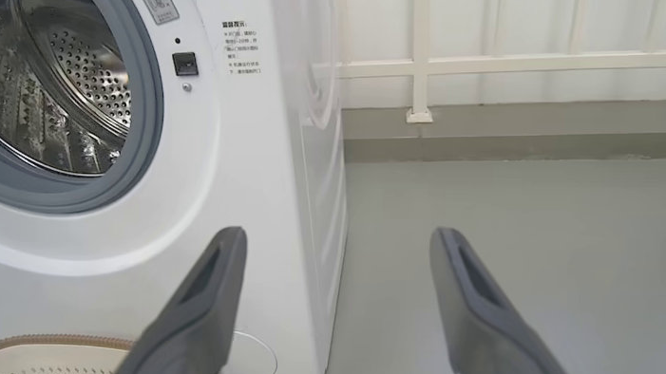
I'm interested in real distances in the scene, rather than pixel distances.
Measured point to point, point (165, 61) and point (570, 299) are 66.8 cm apart.
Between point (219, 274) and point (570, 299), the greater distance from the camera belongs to point (570, 299).
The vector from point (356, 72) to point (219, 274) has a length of 114.8 cm.
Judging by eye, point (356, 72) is 118.7 cm from the camera.
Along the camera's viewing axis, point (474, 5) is 114.4 cm out.
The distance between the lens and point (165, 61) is 41.4 cm.
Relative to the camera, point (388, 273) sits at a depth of 81.8 cm.
